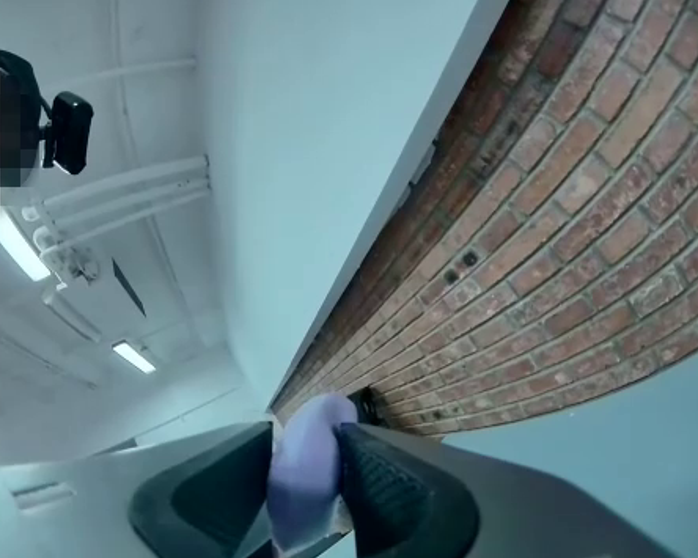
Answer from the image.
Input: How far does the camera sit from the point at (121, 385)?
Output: Around 292.1 cm.
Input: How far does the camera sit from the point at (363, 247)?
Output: Around 70.2 cm.
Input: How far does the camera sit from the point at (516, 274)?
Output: Around 48.9 cm.
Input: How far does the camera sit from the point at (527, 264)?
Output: Around 46.5 cm.
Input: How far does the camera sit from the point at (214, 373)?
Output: Around 371.8 cm.
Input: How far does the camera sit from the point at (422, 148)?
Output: Around 48.5 cm.
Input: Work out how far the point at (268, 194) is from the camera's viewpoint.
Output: Around 90.9 cm.
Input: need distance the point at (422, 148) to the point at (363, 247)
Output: Around 30.9 cm.
